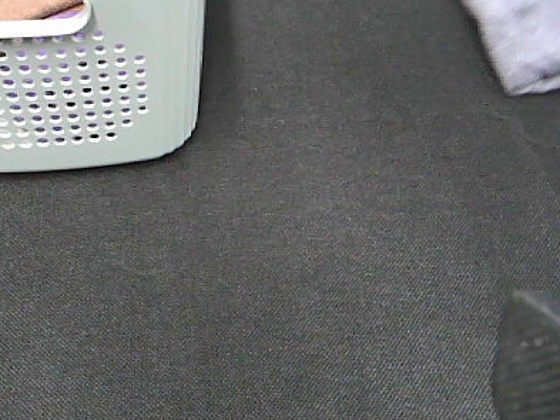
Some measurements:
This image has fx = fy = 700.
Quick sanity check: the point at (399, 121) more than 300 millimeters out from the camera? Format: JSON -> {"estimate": true}
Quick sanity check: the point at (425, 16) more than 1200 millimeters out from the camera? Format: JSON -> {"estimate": false}
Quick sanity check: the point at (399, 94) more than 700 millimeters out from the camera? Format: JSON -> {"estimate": false}
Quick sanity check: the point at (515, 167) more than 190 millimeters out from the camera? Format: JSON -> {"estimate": true}
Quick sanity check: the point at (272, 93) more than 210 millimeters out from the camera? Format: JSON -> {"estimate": true}
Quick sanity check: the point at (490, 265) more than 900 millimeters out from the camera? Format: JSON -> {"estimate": false}
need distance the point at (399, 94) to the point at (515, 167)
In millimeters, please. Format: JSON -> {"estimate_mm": 89}
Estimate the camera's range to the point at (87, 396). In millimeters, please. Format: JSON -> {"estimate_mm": 348}
